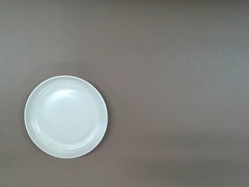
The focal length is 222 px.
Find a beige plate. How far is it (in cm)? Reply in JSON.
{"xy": [66, 117], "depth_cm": 54.6}
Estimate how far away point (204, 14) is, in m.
0.52
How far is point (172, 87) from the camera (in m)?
0.54
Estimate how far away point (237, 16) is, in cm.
51.6
